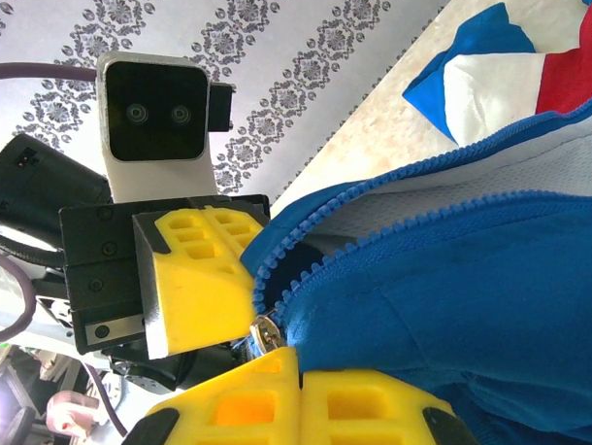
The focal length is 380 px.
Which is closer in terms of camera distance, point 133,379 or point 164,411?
point 164,411

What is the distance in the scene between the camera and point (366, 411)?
0.236ft

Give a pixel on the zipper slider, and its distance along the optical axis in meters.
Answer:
(267, 332), 0.107 meters

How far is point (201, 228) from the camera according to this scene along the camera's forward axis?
14.7 centimetres

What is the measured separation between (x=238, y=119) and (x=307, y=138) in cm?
12.6

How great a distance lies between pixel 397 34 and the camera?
63.1cm

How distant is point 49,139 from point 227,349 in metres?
0.433

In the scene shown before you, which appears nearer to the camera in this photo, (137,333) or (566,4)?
(137,333)

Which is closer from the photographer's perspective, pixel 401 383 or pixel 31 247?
pixel 401 383

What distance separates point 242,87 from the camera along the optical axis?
2.054 ft

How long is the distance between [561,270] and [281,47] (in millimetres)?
607

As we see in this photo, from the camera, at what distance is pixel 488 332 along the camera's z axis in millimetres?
80

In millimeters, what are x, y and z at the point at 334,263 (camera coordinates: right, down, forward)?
(9, 10, 91)

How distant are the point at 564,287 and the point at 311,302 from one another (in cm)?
5.4

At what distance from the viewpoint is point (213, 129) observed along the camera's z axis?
0.625ft

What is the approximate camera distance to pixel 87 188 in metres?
0.230

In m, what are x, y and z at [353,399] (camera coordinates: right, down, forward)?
(0.011, 0.033, 0.072)

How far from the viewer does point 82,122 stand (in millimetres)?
593
